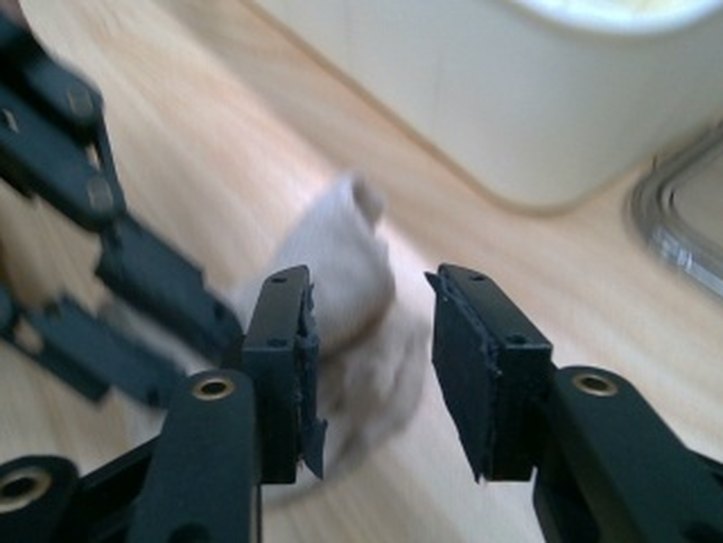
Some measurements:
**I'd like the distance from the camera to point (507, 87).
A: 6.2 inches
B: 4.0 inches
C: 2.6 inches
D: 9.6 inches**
A: 6.2 inches

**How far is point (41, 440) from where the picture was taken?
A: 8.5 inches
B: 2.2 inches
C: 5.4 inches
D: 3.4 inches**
C: 5.4 inches

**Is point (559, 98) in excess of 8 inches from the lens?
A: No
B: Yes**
A: No

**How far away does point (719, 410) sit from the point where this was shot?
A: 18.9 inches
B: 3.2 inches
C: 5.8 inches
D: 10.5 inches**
C: 5.8 inches

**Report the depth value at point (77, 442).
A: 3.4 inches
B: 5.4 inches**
B: 5.4 inches

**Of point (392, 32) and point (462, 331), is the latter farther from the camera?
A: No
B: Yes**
A: No

